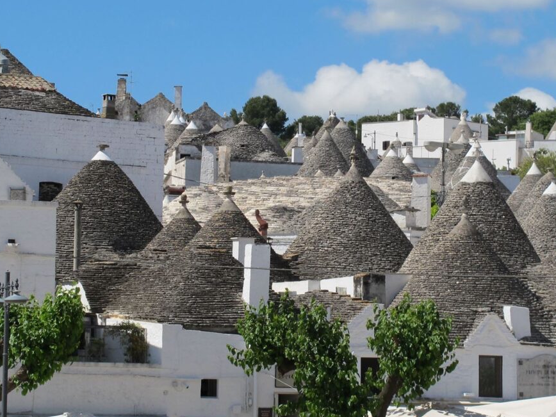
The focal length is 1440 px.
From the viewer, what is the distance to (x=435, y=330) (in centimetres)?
2599

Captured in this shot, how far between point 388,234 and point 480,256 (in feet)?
18.0

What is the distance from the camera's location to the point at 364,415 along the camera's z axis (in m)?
25.4

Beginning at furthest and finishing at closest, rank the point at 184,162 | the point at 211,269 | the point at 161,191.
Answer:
the point at 184,162 > the point at 161,191 > the point at 211,269

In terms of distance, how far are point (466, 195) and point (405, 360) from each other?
13.2m

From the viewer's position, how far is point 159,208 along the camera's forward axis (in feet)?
154

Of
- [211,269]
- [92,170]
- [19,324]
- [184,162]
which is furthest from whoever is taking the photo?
[184,162]

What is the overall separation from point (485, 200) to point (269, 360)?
13518mm

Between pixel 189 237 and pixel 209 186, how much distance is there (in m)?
20.0

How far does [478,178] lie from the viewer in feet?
129

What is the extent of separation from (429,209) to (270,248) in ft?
57.9

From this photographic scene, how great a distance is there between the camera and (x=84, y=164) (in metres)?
43.1

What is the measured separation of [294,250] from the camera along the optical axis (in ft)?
124

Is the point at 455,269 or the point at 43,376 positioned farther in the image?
the point at 455,269

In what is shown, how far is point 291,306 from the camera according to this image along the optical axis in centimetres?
2796

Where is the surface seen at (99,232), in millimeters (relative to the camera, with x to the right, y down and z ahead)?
(-4579, 625, 36972)

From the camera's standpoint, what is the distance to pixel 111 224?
37375mm

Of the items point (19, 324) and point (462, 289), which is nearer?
point (19, 324)

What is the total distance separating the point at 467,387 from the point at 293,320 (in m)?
5.64

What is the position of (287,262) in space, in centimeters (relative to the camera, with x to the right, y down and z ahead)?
(26, 138, 3700)

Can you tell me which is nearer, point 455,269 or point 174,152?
point 455,269

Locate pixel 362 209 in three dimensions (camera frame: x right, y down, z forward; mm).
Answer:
(2254, 17, 38160)

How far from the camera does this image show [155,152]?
4650cm
